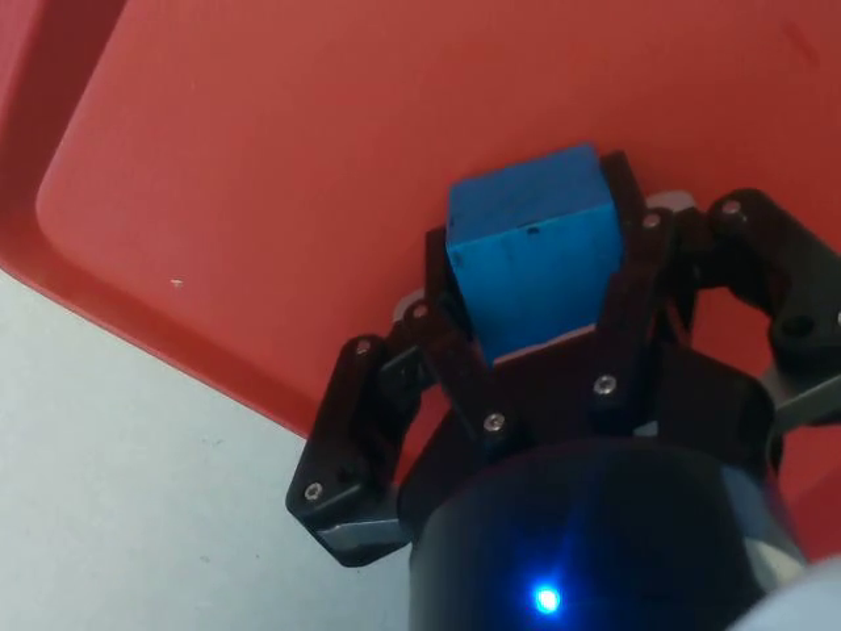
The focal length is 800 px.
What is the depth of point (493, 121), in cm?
26.5
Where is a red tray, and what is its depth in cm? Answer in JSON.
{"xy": [229, 171], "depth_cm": 28.0}
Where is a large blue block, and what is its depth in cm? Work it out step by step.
Location: (513, 242)
Endpoints: (457, 277), (616, 224)
Apparent size = sqrt((616 - 457)^2 + (277 - 224)^2) = 168 px
Actual size: about 4.5 cm
Distance from the camera = focal length * actual size / apparent size = 800 * 4.5 / 168 = 21.4 cm
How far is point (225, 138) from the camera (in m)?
0.273
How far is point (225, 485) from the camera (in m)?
0.362
